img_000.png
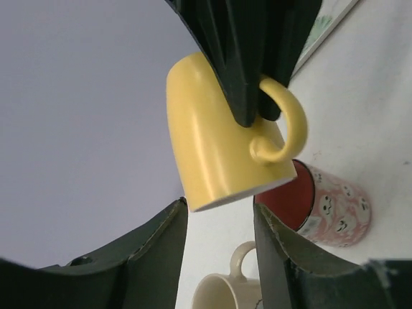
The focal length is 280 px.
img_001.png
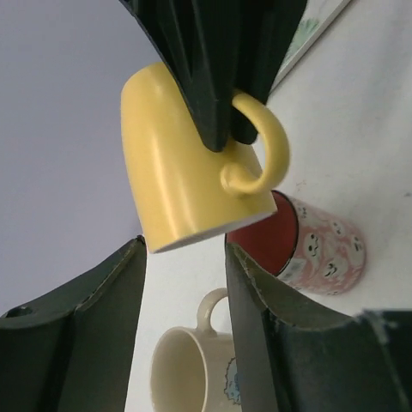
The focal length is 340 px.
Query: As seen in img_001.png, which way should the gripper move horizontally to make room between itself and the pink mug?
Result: left
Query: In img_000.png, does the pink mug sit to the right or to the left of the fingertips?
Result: right
